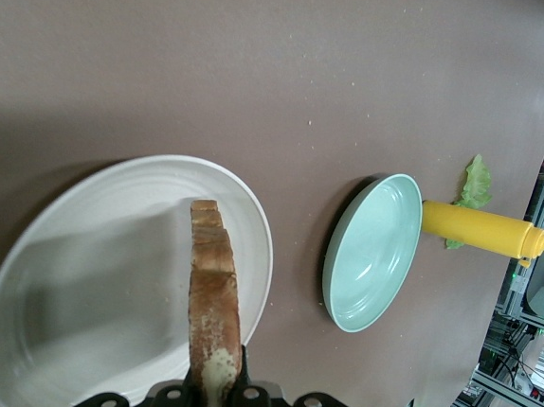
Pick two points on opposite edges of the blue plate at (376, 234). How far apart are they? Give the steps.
Physical size ≈ 19.3 cm
Opposite edges: (339, 326), (404, 174)
Size in pixels = √((404 - 339)² + (326 - 174)²) = 165 px
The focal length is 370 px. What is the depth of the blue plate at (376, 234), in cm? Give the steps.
Depth = focal length · physical size / size in pixels = 370 · 19.3 / 165 = 43.3 cm
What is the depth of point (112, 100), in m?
0.211
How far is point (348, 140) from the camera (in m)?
0.378
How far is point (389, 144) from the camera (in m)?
0.439
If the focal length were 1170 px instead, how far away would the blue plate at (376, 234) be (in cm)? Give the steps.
Depth = focal length · physical size / size in pixels = 1170 · 19.3 / 165 = 136.9 cm
